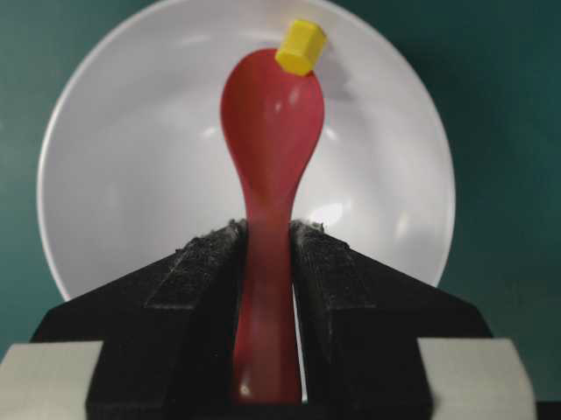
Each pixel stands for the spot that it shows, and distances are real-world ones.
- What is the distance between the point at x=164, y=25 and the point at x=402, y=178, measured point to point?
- 12.0 centimeters
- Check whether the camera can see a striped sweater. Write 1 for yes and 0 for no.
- 0
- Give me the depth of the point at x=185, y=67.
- 26.5 centimeters
